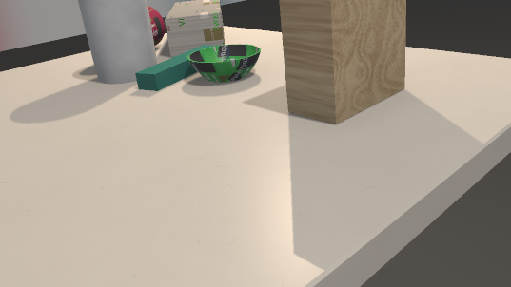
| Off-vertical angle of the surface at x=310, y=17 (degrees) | 0 |
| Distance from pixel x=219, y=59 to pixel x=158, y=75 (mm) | 96 |
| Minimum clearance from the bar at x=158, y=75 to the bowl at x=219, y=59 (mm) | 11 |
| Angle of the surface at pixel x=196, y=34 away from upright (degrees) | 0 |
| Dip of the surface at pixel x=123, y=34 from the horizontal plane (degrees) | 89 |
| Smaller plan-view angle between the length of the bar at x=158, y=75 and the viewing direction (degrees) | 31 |
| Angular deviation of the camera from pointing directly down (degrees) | 66 |
